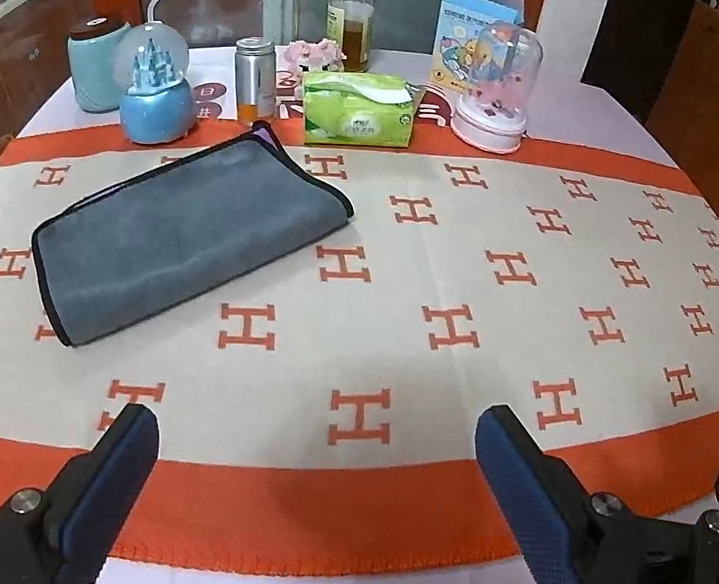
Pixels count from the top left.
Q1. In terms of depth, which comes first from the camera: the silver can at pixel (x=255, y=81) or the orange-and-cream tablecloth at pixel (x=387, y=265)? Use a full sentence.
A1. Between the silver can at pixel (x=255, y=81) and the orange-and-cream tablecloth at pixel (x=387, y=265), the one closer to the camera is the orange-and-cream tablecloth.

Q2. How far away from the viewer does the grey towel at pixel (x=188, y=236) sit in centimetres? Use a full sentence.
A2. Relative to the camera, the grey towel at pixel (x=188, y=236) sits at a depth of 39.5 centimeters.

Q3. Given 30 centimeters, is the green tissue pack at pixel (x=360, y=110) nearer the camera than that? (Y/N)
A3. N

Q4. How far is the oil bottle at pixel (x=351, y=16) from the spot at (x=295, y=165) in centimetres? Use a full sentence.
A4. The vector from the oil bottle at pixel (x=351, y=16) to the spot at (x=295, y=165) has a length of 31.7 centimeters.

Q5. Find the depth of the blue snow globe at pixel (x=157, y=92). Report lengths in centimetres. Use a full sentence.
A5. Measured from the camera, the blue snow globe at pixel (x=157, y=92) is 45.6 centimeters away.

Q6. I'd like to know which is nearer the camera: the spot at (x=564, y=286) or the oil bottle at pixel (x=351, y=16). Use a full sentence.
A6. Depth-wise, of the spot at (x=564, y=286) and the oil bottle at pixel (x=351, y=16), the nearer is the spot at (x=564, y=286).

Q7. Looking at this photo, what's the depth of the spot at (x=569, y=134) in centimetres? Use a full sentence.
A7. In camera coordinates, the spot at (x=569, y=134) has a depth of 66.3 centimeters.

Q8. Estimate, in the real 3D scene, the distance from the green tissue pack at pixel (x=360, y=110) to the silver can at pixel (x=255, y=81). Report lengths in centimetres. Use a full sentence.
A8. From the green tissue pack at pixel (x=360, y=110) to the silver can at pixel (x=255, y=81) it is 13.8 centimeters.

